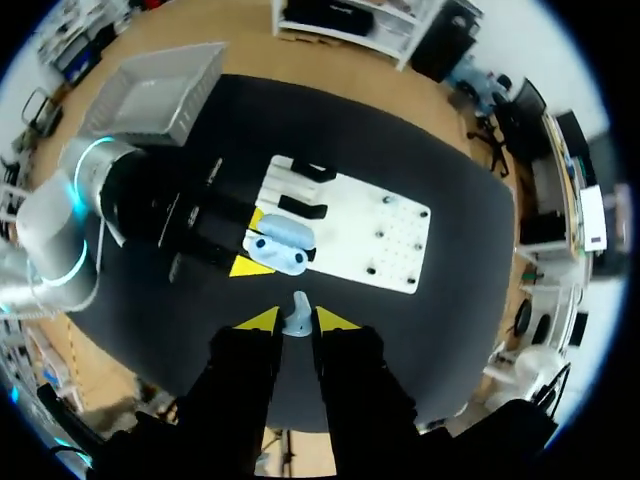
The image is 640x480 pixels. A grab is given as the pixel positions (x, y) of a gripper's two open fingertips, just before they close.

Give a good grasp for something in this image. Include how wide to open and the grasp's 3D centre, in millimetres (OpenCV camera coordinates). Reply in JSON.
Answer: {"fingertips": [[308, 187], [315, 163]], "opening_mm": 42, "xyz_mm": [8, -91, 319]}

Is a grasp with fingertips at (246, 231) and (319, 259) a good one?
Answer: Yes

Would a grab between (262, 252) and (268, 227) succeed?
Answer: No

